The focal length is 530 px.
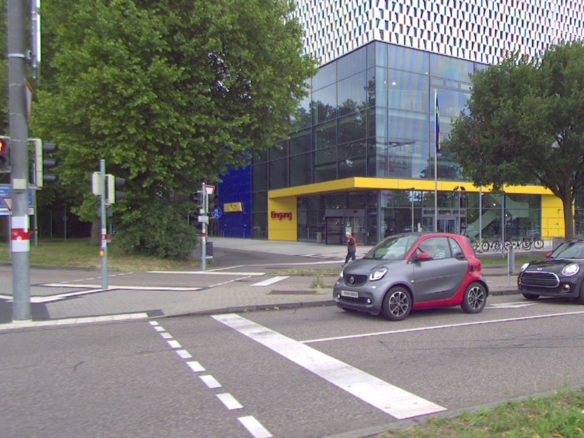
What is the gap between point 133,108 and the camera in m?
23.2

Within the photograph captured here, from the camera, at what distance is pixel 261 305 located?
1083 centimetres

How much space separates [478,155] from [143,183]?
1796 cm

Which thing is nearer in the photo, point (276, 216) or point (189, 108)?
point (189, 108)

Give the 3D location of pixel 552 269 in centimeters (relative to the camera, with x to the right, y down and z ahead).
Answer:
(583, 108, 1145)

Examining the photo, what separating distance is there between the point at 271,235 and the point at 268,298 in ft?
150

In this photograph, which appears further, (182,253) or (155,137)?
(182,253)

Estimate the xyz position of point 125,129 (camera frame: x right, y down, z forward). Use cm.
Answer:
(-707, -365, 2377)

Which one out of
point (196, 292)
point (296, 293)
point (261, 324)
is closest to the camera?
point (261, 324)

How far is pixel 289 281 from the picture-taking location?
1696 centimetres

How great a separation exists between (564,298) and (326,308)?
19.2 ft

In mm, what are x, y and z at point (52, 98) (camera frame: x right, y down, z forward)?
(-10578, -5169, 25077)

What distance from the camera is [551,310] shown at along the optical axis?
970cm

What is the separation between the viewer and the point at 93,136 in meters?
25.5

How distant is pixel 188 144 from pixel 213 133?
145cm

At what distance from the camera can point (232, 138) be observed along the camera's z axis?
27522 millimetres

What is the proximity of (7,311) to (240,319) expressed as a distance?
191 inches

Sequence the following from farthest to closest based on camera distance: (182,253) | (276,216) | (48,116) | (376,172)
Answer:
(276,216) → (376,172) → (182,253) → (48,116)

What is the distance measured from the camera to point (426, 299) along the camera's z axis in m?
9.50

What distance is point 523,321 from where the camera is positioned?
8.66m

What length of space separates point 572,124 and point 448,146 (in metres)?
6.43

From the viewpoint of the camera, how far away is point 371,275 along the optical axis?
940 centimetres

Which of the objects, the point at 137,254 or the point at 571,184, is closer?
the point at 137,254
